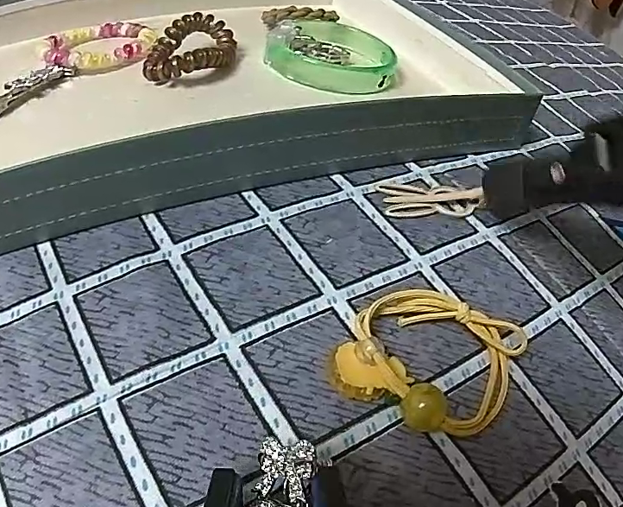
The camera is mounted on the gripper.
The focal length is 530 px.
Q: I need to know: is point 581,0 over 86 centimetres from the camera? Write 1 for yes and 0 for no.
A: 1
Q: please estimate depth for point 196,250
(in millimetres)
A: 179 millimetres
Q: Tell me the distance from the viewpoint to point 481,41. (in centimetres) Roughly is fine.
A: 40 centimetres
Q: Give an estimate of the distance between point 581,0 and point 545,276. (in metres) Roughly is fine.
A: 2.32 metres
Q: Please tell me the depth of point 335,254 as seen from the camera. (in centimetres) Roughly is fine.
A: 19 centimetres
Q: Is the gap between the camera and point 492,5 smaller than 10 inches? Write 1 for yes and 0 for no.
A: 0
